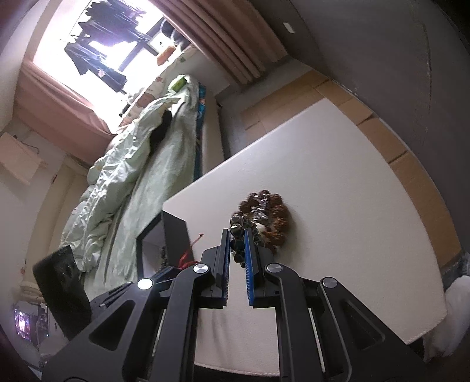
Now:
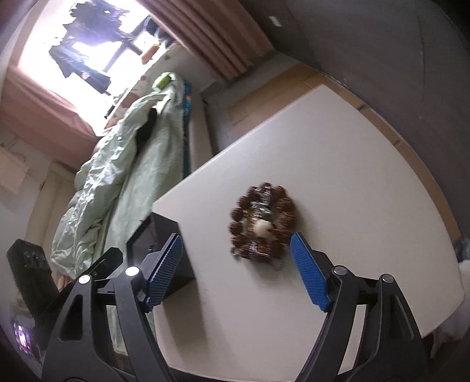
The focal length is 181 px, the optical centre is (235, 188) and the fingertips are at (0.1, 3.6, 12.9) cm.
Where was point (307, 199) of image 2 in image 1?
[300, 206]
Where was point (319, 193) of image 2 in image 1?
[310, 202]
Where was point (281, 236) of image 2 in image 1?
[273, 239]
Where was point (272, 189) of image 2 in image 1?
[269, 196]
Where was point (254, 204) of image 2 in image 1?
[253, 208]
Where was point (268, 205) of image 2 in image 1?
[264, 210]
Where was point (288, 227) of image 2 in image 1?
[280, 231]
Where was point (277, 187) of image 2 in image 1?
[274, 195]
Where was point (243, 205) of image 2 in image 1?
[243, 209]
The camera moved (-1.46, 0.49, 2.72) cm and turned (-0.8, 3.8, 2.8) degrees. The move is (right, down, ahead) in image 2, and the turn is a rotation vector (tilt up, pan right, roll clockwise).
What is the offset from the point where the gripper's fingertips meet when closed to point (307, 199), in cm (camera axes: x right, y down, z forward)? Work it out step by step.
In image 1: (300, 206)
Lens distortion: small
Without the rotation = (300, 206) rotated by (0.8, -3.8, -2.8) degrees = (287, 200)
Shift in x = 287 - 307 = -20 px
Pixels from centre = 287 - 235 = 52 px
Depth = (focal length · move right - pixels from centre · move ahead) / shift = (181 · (-1.46) - 52 · 2.72) / (-20) = (-264.26 - 141.44) / (-20) = -405.7 / (-20) = 20.3 cm
Right of the camera ≈ 8.5 cm
Down from the camera ≈ 1.3 cm
From the fingertips = (right, down, depth) - fingertips = (8.5, 1.3, 20.3) - (0.1, 3.6, 12.9) = (8.4, -2.3, 7.4) cm
Between the fingers? no
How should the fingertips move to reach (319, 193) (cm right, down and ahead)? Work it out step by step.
In image 1: (310, 202)
Lens distortion: small
Without the rotation = (310, 202) rotated by (0.8, -3.8, -2.8) degrees = (297, 196)
Shift in x = 297 - 319 = -22 px
Pixels from centre = 297 - 235 = 62 px
Depth = (focal length · move right - pixels from centre · move ahead) / shift = (181 · (-1.46) - 62 · 2.72) / (-22) = (-264.26 - 168.64) / (-22) = -432.9 / (-22) = 19.7 cm
Right of the camera ≈ 9.8 cm
Down from the camera ≈ 0.6 cm
From the fingertips = (right, down, depth) - fingertips = (9.8, 0.6, 19.7) - (0.1, 3.6, 12.9) = (9.7, -3.0, 6.8) cm
Between the fingers? no
